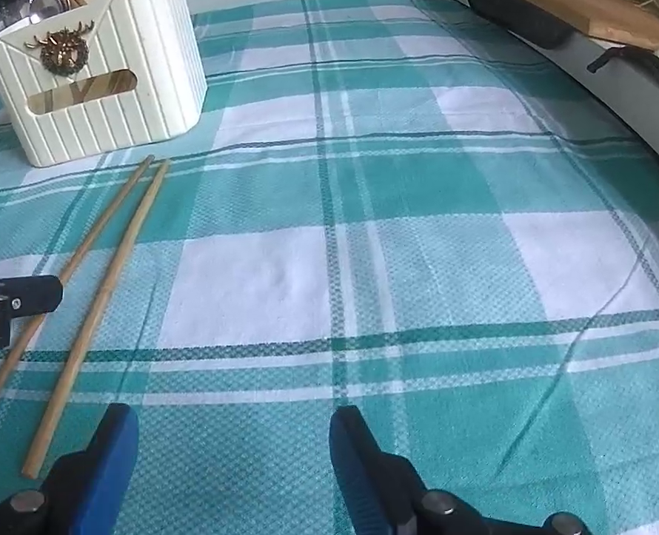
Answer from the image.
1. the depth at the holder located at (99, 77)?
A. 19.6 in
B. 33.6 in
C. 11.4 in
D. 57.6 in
C.
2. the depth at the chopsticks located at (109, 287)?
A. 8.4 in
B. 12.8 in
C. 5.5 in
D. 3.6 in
A.
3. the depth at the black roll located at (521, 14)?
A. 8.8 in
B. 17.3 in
B.
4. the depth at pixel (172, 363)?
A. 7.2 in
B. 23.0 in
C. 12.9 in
A.
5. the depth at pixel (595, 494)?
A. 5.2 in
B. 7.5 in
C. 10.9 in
A.
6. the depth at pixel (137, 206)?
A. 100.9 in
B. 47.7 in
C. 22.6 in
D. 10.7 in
D.
